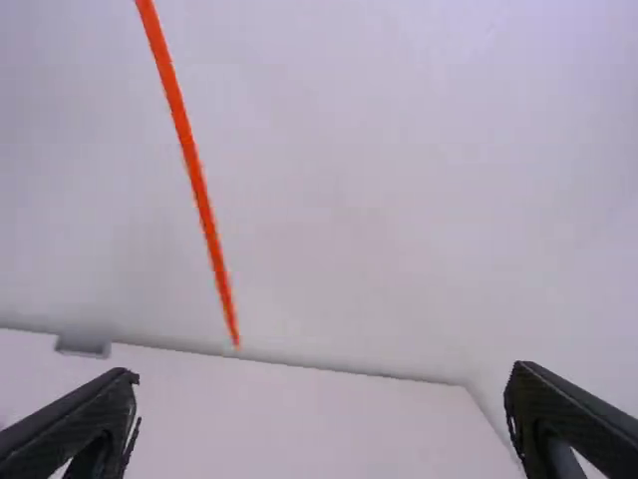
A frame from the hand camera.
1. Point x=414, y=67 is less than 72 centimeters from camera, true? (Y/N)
Y
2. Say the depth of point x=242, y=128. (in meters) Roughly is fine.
About 0.47 meters
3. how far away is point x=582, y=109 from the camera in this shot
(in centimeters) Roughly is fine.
About 61 centimeters
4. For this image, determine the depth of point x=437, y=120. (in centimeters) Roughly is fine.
About 55 centimeters
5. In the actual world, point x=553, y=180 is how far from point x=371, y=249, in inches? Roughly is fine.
About 14 inches
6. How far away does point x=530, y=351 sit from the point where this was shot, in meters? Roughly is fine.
About 0.82 meters
